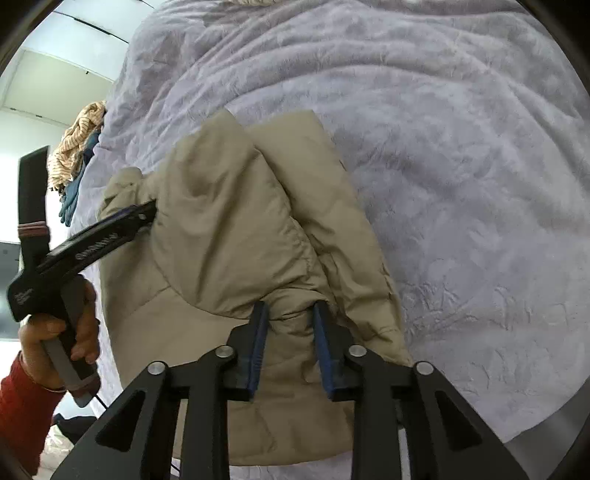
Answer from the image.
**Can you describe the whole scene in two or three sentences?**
A beige padded garment is folded on a wrinkled, pale lilac-grey plush cover, with two black gripper jaws reaching in from the bottom. At the left, a hand with a red sleeve holds a black handheld device. Behind it are some tan and blue fabrics and pale walls or cabinets.

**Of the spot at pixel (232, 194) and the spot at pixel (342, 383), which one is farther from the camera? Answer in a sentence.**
Seen from the camera, of the spot at pixel (342, 383) and the spot at pixel (232, 194) the further one is the spot at pixel (232, 194).

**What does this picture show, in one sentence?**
A folded beige puffy garment lies on a soft pale lilac-grey cover, with black gripper jaws in front of it and a hand holding a black device at the left.

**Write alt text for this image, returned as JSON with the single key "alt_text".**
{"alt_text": "Black gripper jaws over a folded beige puffy garment on a pale plush cover, with a hand holding a black device at the left."}

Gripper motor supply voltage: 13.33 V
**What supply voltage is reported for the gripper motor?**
13.33 V

